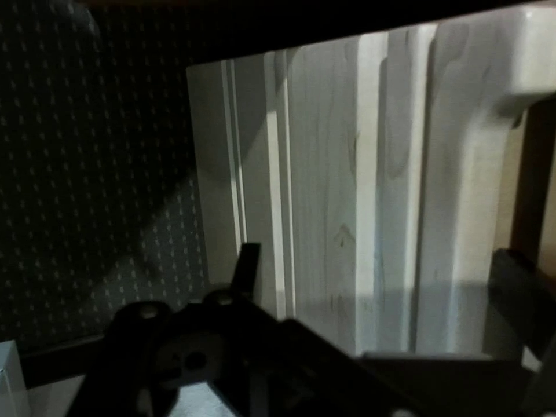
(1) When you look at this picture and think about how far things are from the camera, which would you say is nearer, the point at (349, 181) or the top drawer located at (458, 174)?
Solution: top drawer located at (458, 174)
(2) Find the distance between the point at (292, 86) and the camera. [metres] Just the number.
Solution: 0.284
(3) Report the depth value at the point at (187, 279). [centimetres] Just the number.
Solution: 84.5
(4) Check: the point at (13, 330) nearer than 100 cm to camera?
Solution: yes
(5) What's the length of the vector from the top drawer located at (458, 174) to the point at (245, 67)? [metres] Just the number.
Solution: 0.273
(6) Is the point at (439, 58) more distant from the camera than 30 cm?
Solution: no
